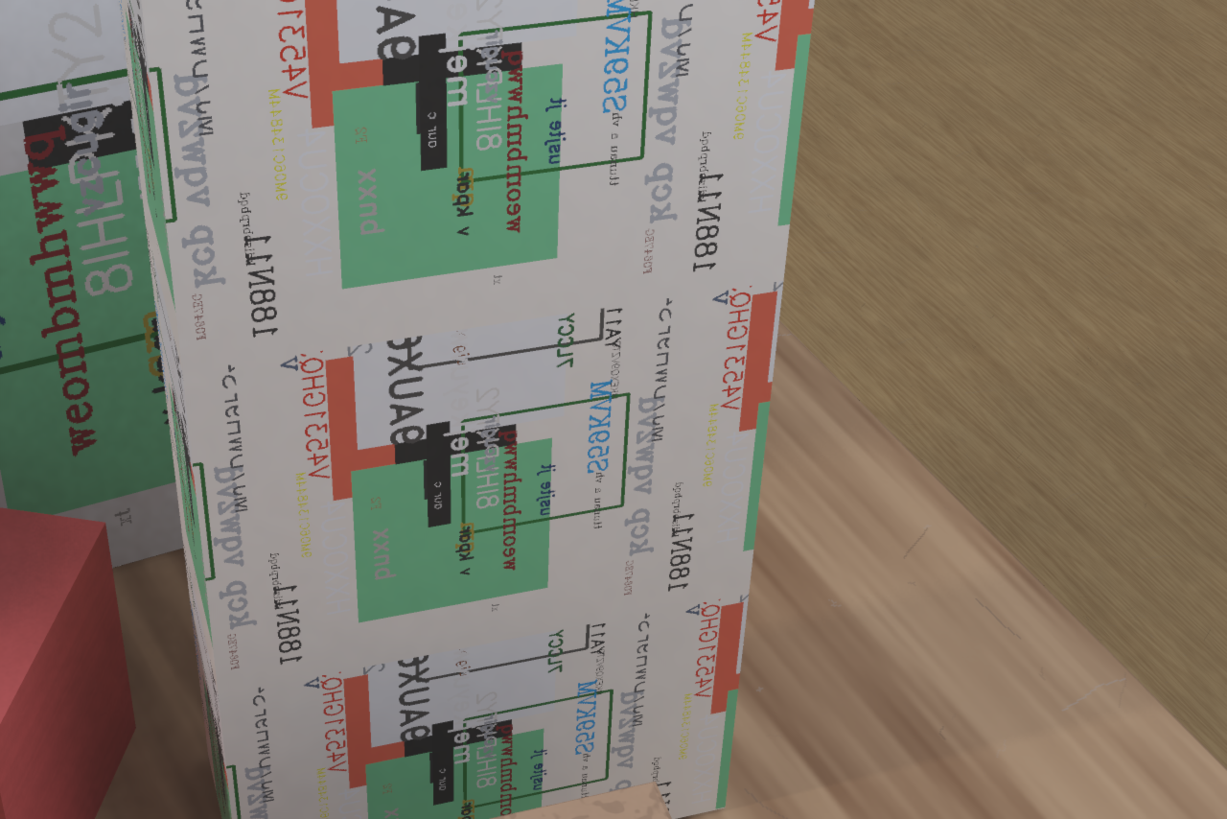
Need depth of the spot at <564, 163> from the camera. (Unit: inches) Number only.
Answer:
11.1
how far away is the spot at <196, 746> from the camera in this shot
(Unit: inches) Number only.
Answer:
15.2
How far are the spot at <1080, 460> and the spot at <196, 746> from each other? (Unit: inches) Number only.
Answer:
63.4
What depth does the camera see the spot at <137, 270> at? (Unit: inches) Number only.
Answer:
15.0
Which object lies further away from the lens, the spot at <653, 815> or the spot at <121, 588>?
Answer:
spot at <121, 588>
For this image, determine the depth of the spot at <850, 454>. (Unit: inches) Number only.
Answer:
18.0
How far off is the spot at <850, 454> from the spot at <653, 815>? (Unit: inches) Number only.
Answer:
6.2
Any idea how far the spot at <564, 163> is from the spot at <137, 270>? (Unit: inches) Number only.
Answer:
5.0
